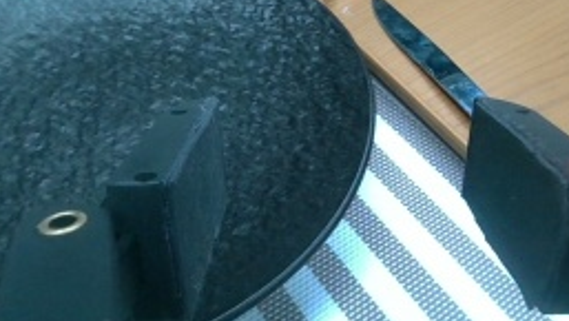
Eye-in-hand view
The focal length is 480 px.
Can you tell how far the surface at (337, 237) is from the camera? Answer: 0.202m
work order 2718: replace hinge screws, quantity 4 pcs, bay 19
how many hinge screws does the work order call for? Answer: 4 pcs
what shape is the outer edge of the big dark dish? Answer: round, a curved rim
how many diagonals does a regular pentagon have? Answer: a regular pentagon has five diagonals.
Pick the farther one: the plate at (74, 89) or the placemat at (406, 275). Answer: the plate
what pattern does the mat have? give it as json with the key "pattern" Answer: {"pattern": "stripes"}
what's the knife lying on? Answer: the knife is lying on the wooden surface.
